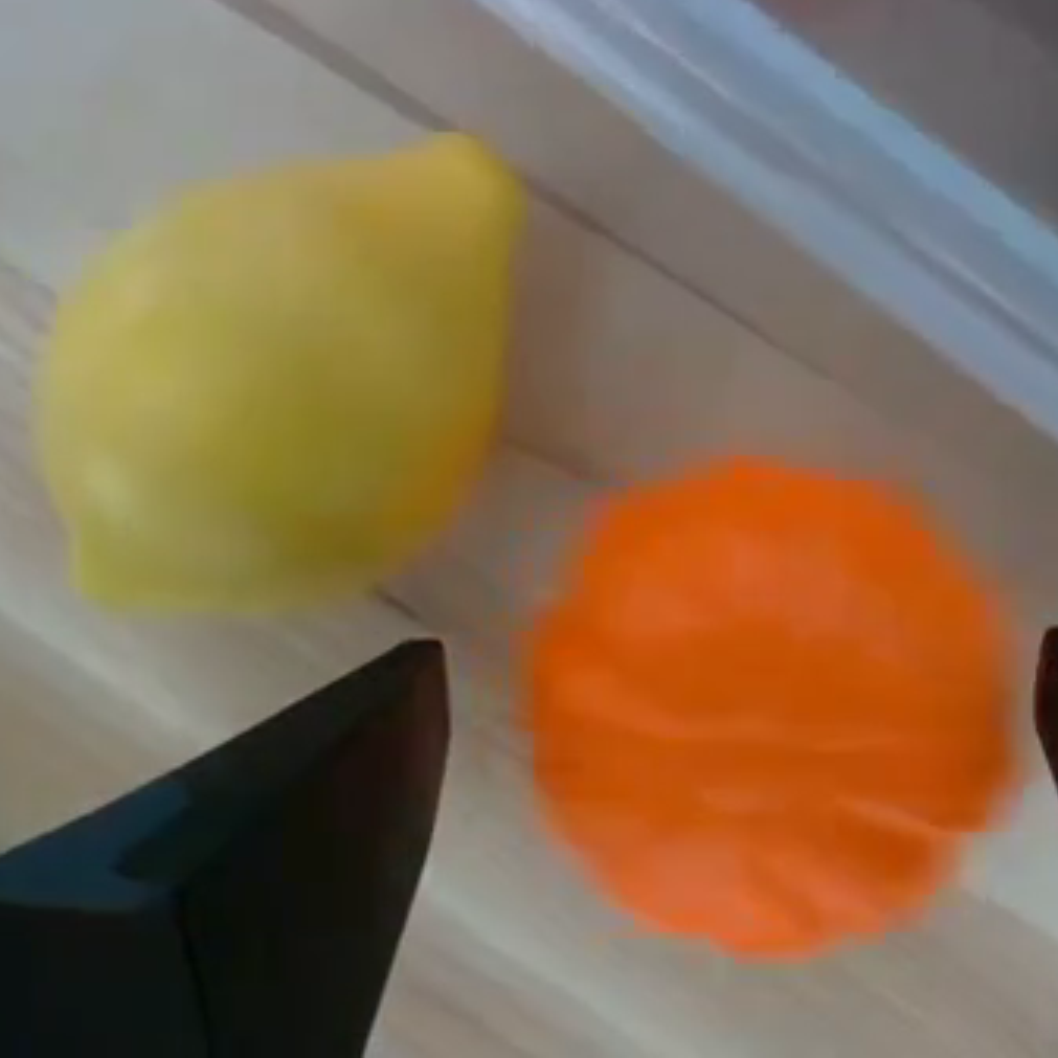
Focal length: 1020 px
Does nudging the orange fruit located at (767, 707) on its left side, as the camera sees it, move it farther or closer, relative to the yellow lemon located at (271, 368)?
=> farther
Sliding the yellow lemon located at (271, 368) straight sideways in the image until it meets the orange fruit located at (767, 707), which direction would it travel: right or left?
=> right
If this photo were flipped upside down, would the yellow lemon located at (271, 368) appear below the orange fruit located at (767, 707)?
=> yes
After rotating the image 180 degrees, would the orange fruit located at (767, 707) be shown higher than the yellow lemon located at (271, 368)?
=> yes
